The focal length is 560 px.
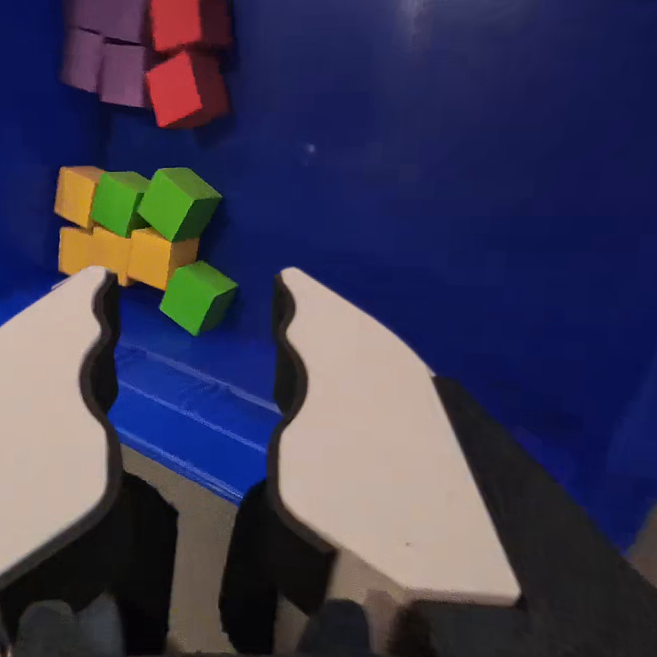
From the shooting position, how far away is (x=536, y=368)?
0.247 meters

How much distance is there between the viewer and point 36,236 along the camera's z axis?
0.902 feet

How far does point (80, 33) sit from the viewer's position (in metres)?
0.243

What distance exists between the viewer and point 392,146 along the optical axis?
23.9 centimetres

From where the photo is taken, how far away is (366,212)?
0.250 meters

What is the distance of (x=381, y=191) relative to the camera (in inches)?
9.67

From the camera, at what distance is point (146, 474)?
34.6 centimetres

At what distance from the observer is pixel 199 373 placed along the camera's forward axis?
0.245 m

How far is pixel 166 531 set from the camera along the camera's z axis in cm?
34.3
